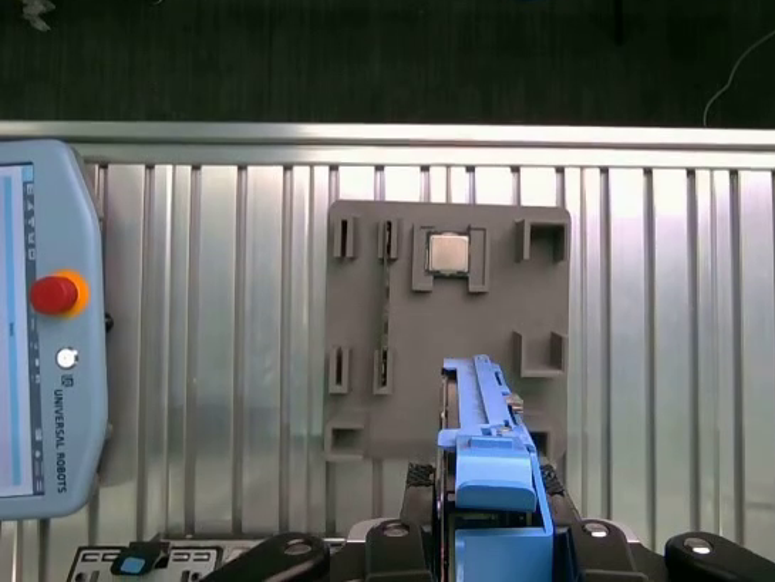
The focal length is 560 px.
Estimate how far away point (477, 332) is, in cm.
47.9
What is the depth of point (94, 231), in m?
0.44
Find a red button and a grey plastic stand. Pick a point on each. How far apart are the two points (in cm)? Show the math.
Red button: pixel (54, 293), depth ≈ 41.4 cm
Grey plastic stand: pixel (434, 283), depth ≈ 47.8 cm
Offset in the image plane ≈ 28.1 cm
Depth offset = 47.8 − 41.4 = 6.4 cm
Total distance = √(offset in the image plane² + depth offset²) = √(28.1² + 6.4²) = 28.8 cm
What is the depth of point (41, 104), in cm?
127.6
